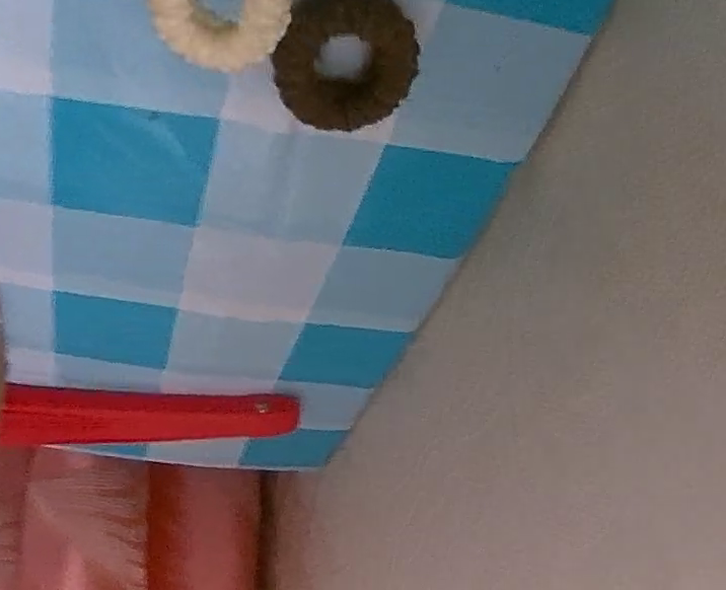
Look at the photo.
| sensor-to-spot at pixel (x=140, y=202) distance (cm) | 26.4 |
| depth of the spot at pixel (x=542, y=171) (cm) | 25.7 |
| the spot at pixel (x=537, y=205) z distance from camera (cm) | 25.9 |
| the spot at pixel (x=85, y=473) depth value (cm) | 50.2 |
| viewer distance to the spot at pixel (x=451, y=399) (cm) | 31.3 |
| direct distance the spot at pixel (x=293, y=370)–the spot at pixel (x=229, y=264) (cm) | 9.3 |
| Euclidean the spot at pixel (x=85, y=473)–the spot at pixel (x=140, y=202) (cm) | 31.0 |
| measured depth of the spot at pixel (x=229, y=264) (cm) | 29.8 |
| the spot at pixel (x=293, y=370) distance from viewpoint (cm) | 37.5 |
